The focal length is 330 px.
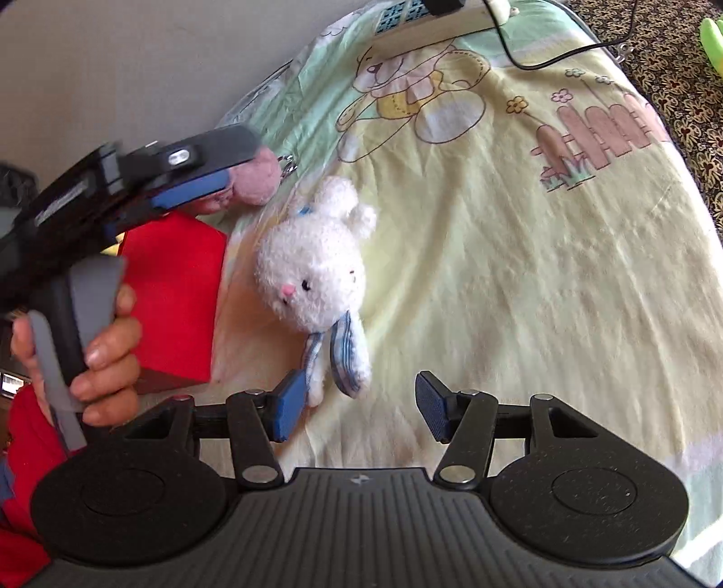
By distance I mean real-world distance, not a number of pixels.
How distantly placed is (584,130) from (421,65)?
0.631ft

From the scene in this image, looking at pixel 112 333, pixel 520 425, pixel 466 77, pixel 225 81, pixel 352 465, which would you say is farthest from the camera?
pixel 225 81

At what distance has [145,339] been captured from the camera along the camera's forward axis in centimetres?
28.4

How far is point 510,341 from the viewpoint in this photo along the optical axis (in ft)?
0.545

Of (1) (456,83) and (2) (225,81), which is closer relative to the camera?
(1) (456,83)

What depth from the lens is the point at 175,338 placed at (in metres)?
0.313

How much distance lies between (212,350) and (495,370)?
0.980ft

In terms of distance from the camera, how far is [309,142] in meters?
0.356

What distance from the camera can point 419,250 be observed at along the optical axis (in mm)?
222

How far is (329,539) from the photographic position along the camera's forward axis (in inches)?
1.61

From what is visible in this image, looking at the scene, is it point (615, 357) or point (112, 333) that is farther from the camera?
point (112, 333)

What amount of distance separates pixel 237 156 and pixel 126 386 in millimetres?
154

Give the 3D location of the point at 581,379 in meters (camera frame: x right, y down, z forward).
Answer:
(0.108, 0.042, 0.136)

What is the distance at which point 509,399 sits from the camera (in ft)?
0.512

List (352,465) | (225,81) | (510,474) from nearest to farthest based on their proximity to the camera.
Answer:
1. (510,474)
2. (352,465)
3. (225,81)

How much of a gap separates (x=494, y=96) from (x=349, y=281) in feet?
0.624

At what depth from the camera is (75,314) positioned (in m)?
0.139

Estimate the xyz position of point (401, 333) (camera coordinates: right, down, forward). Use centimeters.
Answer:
(2.5, 2.5, 21.0)

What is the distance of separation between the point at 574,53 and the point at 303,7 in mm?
473

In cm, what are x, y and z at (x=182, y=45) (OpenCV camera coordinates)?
(-35.1, -48.3, 45.5)

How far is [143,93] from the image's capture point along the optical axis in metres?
0.541

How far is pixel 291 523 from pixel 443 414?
0.215 ft

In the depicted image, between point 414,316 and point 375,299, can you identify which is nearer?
point 414,316
